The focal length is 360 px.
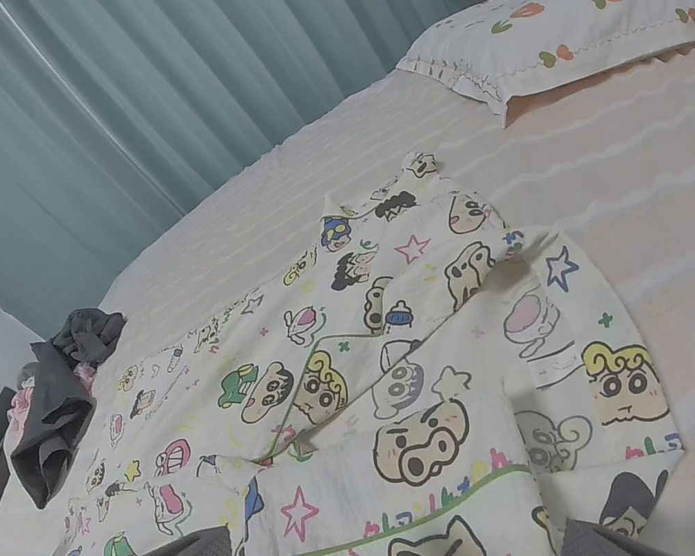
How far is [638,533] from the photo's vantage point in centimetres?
8.4

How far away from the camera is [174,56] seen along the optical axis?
136.6cm

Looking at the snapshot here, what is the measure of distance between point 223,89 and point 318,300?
149.3cm

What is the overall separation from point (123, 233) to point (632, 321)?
215.0 cm

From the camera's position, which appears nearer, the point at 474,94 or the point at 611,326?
the point at 611,326

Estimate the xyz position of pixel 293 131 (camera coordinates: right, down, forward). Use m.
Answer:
(-0.245, -0.650, 1.578)

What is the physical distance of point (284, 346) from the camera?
0.31m

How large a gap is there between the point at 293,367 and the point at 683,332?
0.26m

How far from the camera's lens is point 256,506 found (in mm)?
163

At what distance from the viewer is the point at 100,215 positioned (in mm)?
1728

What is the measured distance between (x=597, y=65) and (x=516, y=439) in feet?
1.58

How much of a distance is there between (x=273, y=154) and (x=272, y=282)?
0.90 meters

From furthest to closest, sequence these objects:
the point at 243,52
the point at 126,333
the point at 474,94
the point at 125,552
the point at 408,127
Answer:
the point at 243,52 → the point at 126,333 → the point at 408,127 → the point at 474,94 → the point at 125,552

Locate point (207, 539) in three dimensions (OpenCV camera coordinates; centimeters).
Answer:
(-3.7, 6.3, 7.2)

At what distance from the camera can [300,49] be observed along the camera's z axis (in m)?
1.39

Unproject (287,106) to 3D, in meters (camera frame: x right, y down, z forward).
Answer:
(-0.264, -0.743, 1.516)

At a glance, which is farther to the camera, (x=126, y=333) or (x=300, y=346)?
(x=126, y=333)

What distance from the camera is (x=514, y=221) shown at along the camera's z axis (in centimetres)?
26.1

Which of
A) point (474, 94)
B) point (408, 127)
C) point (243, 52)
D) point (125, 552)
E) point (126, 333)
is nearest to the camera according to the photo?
point (125, 552)

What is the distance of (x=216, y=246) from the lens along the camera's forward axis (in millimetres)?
729

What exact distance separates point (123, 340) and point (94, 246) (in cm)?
147.7

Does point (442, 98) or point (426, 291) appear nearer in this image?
point (426, 291)

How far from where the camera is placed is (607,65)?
1.183 ft
